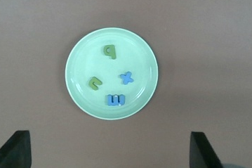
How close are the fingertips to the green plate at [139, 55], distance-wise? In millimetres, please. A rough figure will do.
Approximately 448 mm.
